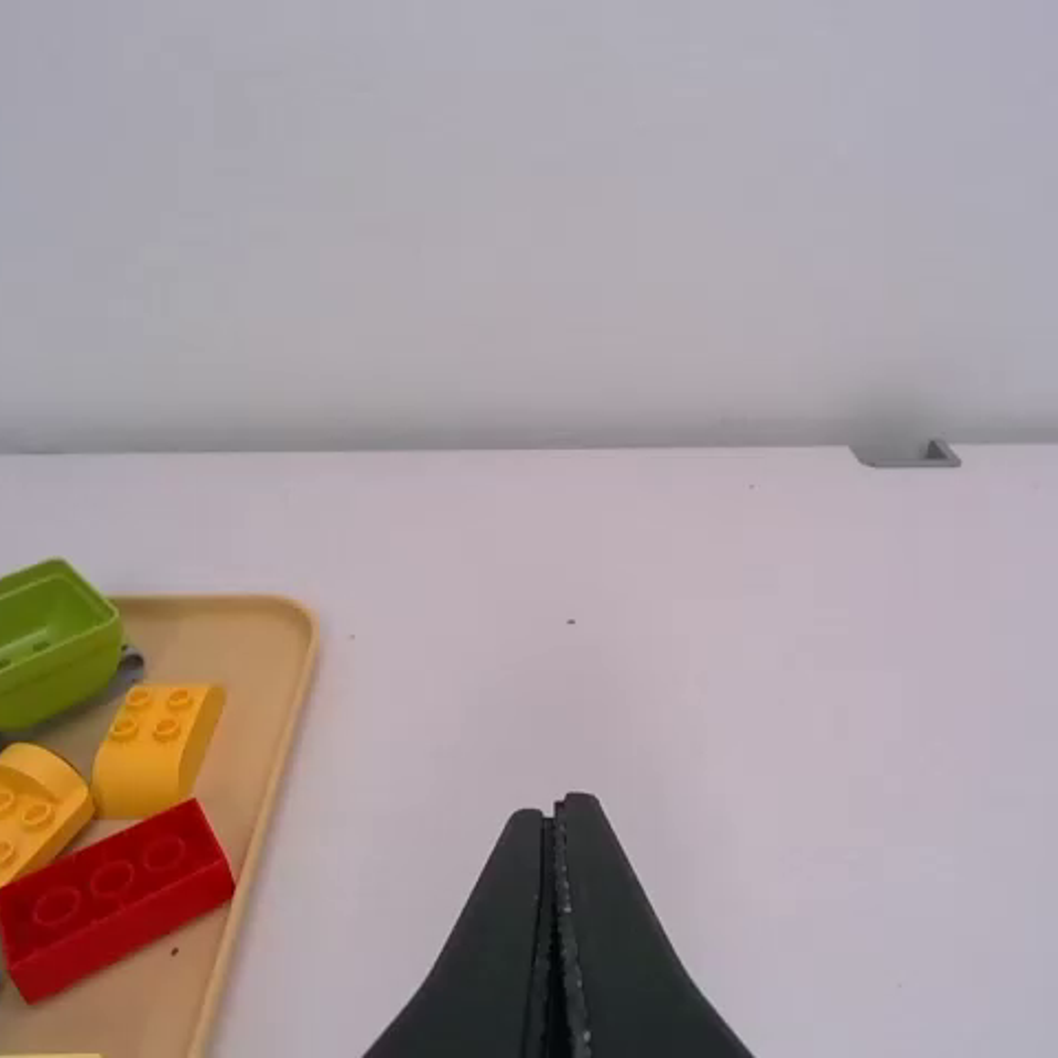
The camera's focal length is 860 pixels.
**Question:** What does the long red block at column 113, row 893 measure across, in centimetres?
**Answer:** Roughly 3.7 cm.

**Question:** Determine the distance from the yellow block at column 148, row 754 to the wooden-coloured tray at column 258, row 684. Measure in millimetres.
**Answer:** ~66 mm

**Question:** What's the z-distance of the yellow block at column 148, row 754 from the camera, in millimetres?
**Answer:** It's roughly 318 mm from the lens.

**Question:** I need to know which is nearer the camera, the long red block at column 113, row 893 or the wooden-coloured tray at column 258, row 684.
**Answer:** That's the long red block.

